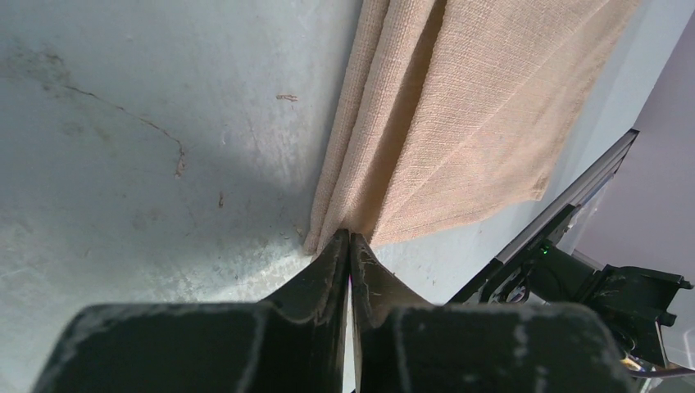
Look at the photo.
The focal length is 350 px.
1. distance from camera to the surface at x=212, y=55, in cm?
It's roughly 8.6 centimeters from the lens.
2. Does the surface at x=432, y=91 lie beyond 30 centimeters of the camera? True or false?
False
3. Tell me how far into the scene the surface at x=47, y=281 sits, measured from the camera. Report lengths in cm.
8.6 centimeters from the camera.
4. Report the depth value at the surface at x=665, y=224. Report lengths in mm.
581 millimeters.
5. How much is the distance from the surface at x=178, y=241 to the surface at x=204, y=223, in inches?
Straight line: 0.4 inches.
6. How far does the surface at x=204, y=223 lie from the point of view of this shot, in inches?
Its depth is about 4.3 inches.
